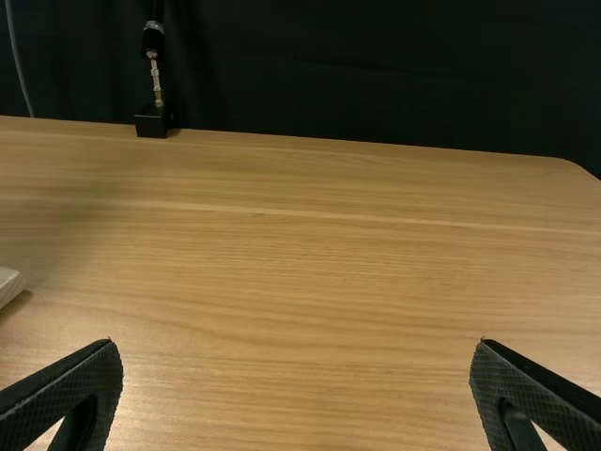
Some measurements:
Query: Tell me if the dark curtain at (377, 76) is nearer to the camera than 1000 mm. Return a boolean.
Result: True
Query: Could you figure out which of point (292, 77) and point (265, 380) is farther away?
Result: The farther one is point (292, 77).
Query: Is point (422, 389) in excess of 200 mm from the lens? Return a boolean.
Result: True
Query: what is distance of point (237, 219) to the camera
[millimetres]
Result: 402 mm.
